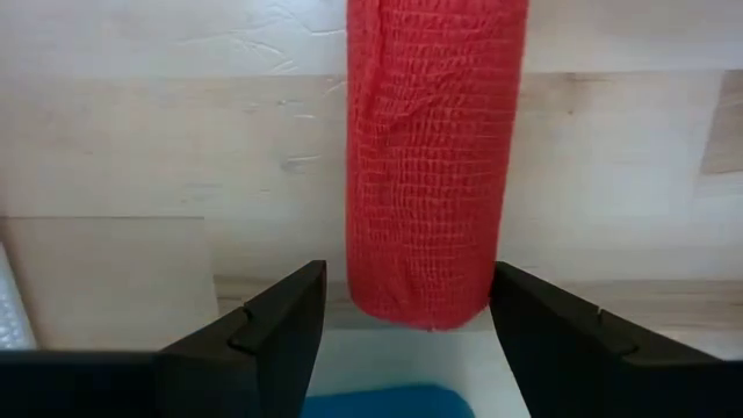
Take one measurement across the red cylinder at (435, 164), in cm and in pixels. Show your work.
Real size: about 3.9 cm
Endpoints: (346, 164), (508, 165)
Apparent size = sqrt((508 - 346)^2 + (165 - 164)^2) = 162 px
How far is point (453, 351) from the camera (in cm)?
13.9
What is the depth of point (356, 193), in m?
0.09
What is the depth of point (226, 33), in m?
0.11
